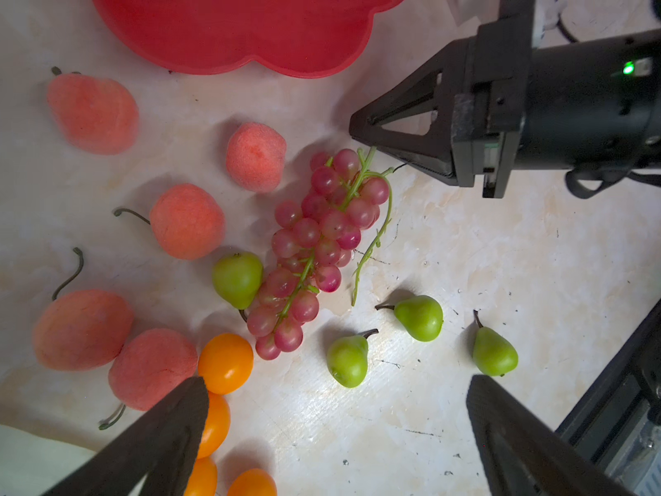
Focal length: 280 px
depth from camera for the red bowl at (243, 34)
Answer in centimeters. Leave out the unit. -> 20.3
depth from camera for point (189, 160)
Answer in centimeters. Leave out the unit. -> 19.5
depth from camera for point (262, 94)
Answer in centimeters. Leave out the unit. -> 20.8
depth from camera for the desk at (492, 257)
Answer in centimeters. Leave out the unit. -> 25.0
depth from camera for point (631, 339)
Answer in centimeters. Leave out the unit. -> 28.6
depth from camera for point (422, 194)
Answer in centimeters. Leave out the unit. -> 23.6
